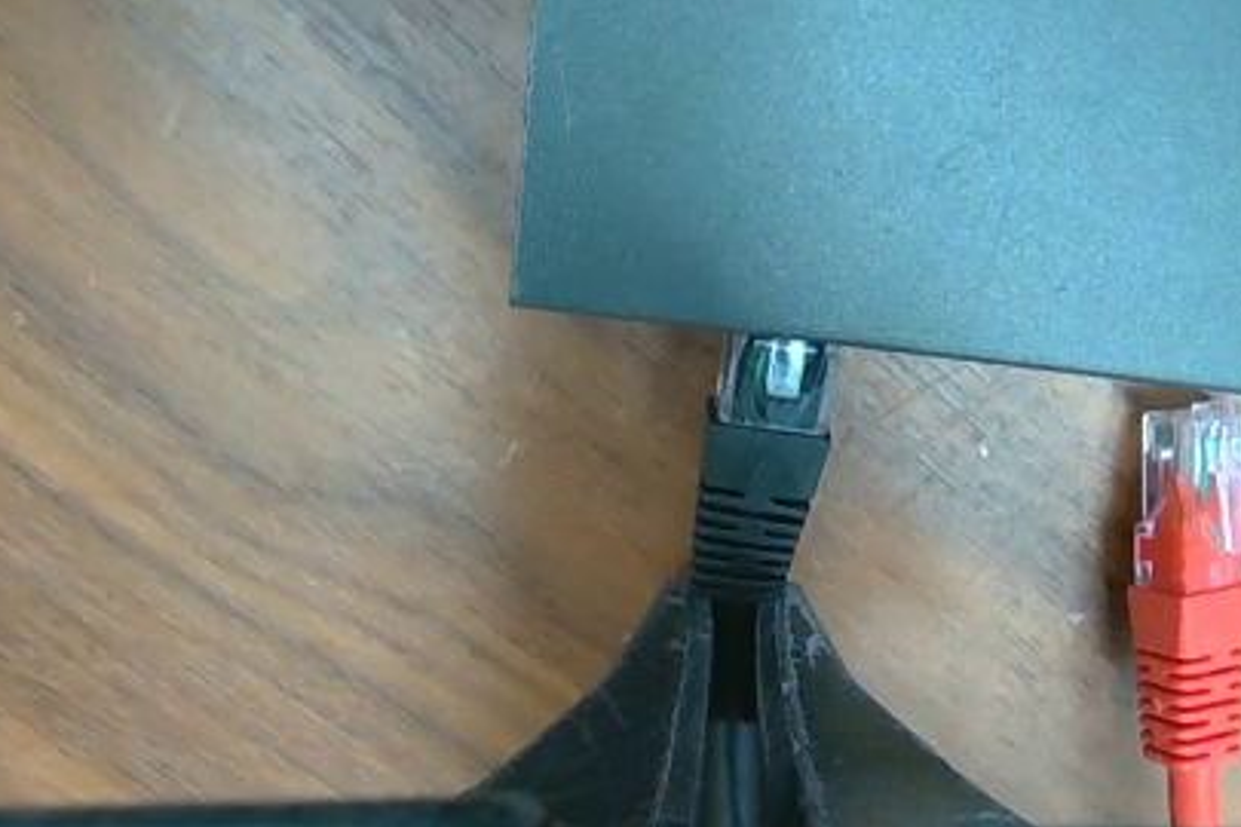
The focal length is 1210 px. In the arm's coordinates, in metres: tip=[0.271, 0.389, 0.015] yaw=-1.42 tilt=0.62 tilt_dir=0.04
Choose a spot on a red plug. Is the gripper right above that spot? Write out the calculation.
Red plug: at (1193, 598)
Going straight down, the gripper lands at: (732, 595)
Offset right in the image: about 0.052 m
Offset up in the image: about 0.004 m
Image right, in the arm's axes = (cos(yaw), sin(yaw)) = (cos(-1.42), sin(-1.42)) = (0.150, -0.989)
Image up, in the arm's axes = (-sin(yaw), cos(yaw)) = (0.989, 0.150)
Move = offset right * image right + offset up * image up = 0.052 * (0.150, -0.989) + 0.004 * (0.989, 0.150) = (0.012, -0.051) m
Target = tip + move = (0.271, 0.389) + (0.012, -0.051) = (0.283, 0.338) m
Distance to move = sqrt(0.012^2 + (-0.051)^2) = 0.052 m
Lined up (within 0.02 m)? 0.052 >= 0.02, so no
